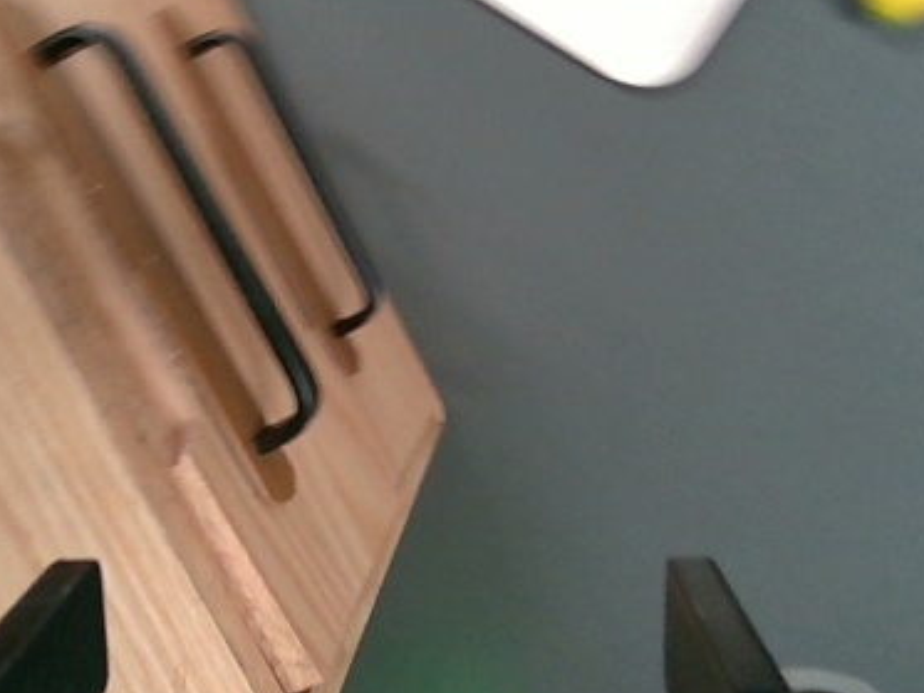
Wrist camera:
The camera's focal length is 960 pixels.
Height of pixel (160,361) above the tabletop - 11.6 inches
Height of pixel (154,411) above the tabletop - 12.2 inches
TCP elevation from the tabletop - 17.9 inches
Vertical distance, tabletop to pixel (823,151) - 0.0 inches
